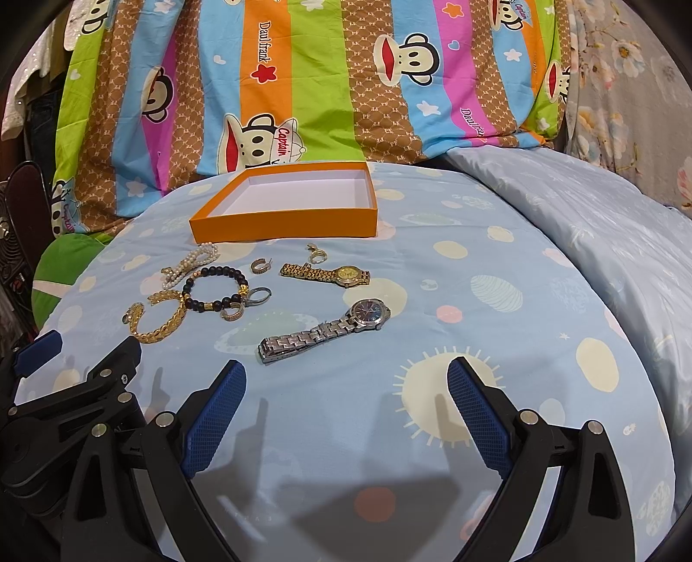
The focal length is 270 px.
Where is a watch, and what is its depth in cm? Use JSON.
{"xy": [368, 313], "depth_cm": 18.5}
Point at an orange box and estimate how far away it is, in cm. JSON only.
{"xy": [313, 199], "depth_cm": 35.6}
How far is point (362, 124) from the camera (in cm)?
56.0
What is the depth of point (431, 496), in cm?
9.7
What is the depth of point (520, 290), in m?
0.20
